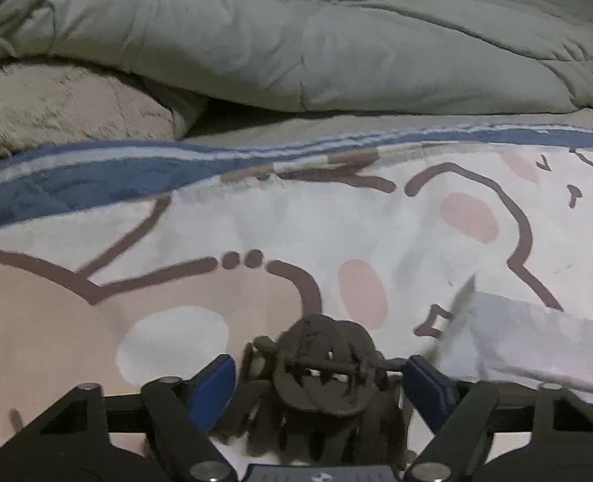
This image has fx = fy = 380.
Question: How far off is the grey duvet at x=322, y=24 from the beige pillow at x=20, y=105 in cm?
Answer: About 36.4 cm apart.

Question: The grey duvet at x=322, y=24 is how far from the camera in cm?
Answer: 43.1 cm.

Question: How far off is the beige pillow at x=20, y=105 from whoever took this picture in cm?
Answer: About 25.9 cm.

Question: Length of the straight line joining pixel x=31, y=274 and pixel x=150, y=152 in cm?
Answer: roughly 14.8 cm

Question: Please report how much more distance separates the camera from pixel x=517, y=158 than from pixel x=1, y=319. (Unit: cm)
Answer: It's 12.3 cm deeper.

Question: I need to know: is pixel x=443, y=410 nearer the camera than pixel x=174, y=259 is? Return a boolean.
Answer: true

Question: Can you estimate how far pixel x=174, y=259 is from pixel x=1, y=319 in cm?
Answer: 12.7 cm

